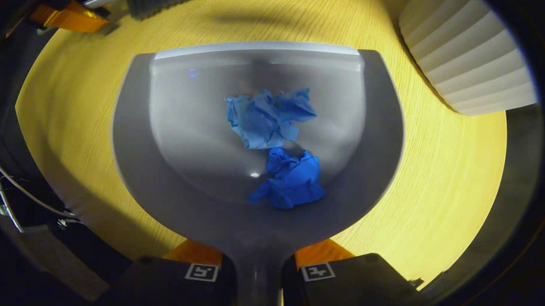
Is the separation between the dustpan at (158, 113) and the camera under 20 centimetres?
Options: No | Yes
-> Yes
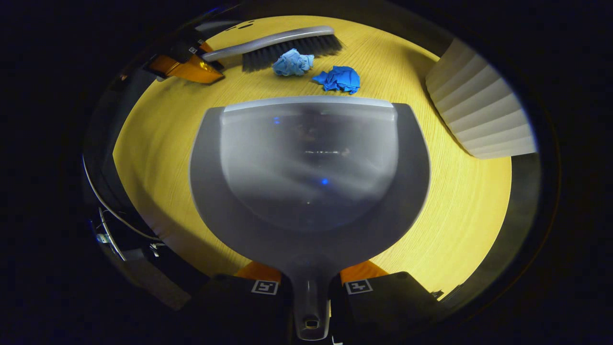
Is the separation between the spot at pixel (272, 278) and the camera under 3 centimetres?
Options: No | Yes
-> No
